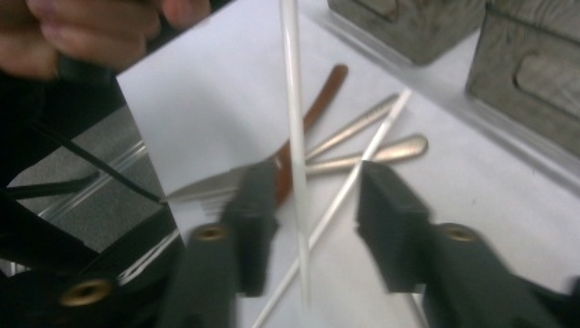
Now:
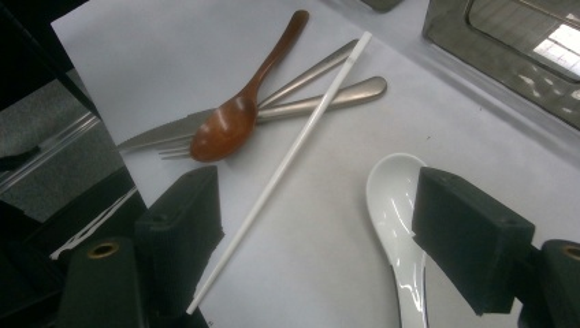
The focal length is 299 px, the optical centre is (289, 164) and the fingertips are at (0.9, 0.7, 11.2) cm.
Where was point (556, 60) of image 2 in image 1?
out of view
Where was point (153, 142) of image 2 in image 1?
[198, 194]
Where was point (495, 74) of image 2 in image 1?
[549, 133]
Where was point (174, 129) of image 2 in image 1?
[217, 181]
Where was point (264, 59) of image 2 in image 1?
[303, 114]
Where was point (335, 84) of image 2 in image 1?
[375, 141]
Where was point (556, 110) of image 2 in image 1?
out of view
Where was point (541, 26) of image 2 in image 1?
out of view
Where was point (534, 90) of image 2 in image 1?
out of view
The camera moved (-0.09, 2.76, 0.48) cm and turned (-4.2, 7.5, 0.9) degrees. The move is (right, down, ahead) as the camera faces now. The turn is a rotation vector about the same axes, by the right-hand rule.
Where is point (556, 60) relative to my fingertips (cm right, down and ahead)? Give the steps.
Same point in image 1: out of view, so can't triangulate
Depth by eye ~ 17.5 cm
Right of the camera ~ 15.8 cm
Down from the camera ~ -6.1 cm
From the fingertips = (right, down, depth) - fingertips = (15.8, -6.1, 17.5) - (0.9, 0.7, 11.2) = (14.9, -6.8, 6.3) cm
Would the fingertips close on that exact spot? no
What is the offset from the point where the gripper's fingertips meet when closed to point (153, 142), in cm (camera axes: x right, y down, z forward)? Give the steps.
Same point in image 1: (198, 194)
Lens distortion: small
Without the rotation = (198, 194) rotated by (4.2, -7.5, -0.9) degrees = (154, 175)
Shift in y = 175 - 142 = 33 px
Pixels from centre = 175 - 164 = 11 px
Depth = (focal length * move down - pixels from centre * move ahead) / shift = (299 * 2.76 - 11 * 0.48) / 33 = (825.24 - 5.28) / 33 = 819.96 / 33 = 24.8 cm
Right of the camera = (x - centre x) * depth / focal length = (153 - 289) * 24.8 / 299 = -11.3 cm
Down from the camera = (y - centre y) * depth / focal length = (142 - 164) * 24.8 / 299 = -1.8 cm
From the fingertips = (right, down, depth) - fingertips = (-11.3, -1.8, 24.8) - (0.9, 0.7, 11.2) = (-12.2, -2.5, 13.6) cm
Would the fingertips close on that exact spot? no
